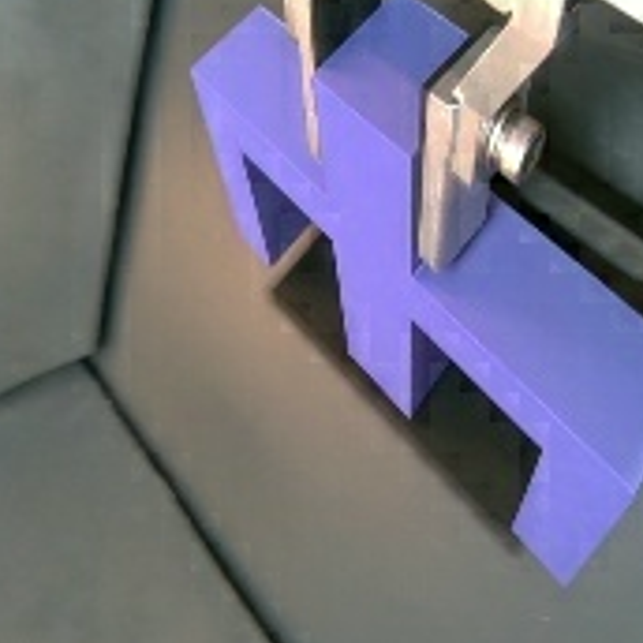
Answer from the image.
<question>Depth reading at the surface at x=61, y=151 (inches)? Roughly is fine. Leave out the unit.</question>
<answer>13</answer>
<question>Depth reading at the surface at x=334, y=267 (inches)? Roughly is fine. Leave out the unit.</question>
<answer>9</answer>
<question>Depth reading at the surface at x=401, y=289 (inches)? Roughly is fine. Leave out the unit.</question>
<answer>6</answer>
